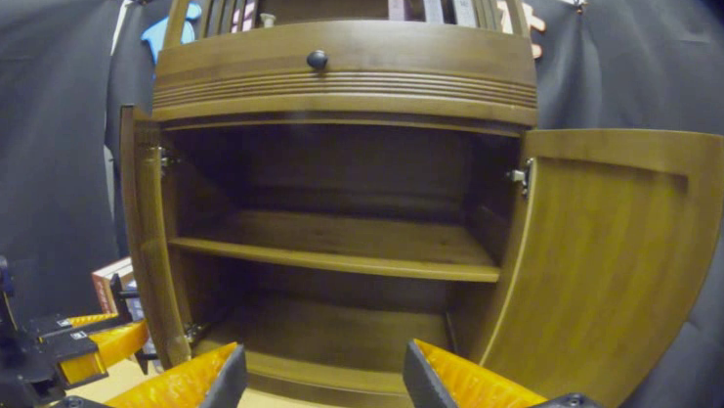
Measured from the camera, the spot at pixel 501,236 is 42.6 cm away.
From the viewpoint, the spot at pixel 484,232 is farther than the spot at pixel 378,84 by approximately 16.7 cm.
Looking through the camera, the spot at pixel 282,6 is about 71.8 cm away.
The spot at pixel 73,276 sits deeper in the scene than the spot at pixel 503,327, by 20.7 cm.
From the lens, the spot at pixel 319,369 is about 53.2 cm away.
